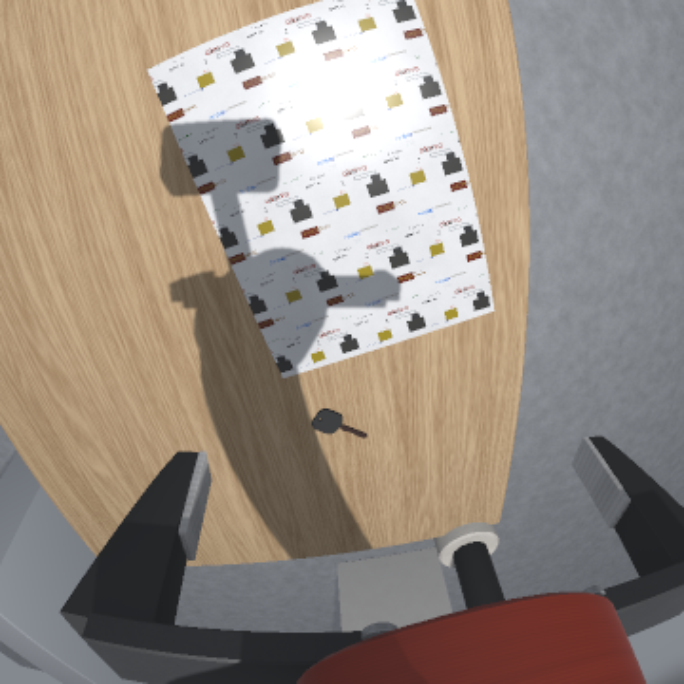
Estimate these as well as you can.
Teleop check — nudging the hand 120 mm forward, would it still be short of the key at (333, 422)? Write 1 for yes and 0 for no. 1
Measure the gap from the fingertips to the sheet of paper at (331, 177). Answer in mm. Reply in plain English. Straight-line range from the fingertips to the sheet of paper at (331, 177): 270 mm.
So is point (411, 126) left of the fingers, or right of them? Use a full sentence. Measured against the claw, point (411, 126) lies right.
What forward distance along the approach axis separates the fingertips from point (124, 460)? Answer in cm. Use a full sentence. The remaining forward travel before the fingers are even with point (124, 460) is 26.9 cm.
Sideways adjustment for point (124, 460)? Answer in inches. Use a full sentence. The lateral move that lines the hand up with point (124, 460) is 9.3 in to the left.
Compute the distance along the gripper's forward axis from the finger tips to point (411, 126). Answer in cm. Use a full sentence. Along the tool axis, point (411, 126) sits beyond the tool tip by 26.7 cm.
